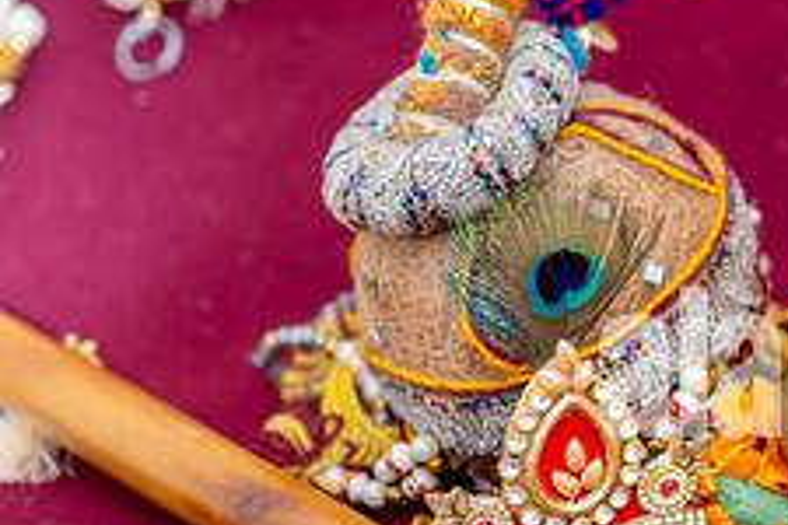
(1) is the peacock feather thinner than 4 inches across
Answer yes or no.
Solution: yes
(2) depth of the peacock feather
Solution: 32.0 inches
